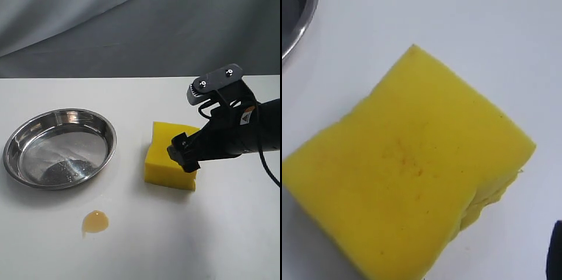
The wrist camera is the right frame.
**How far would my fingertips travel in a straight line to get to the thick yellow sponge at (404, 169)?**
About 80 mm.

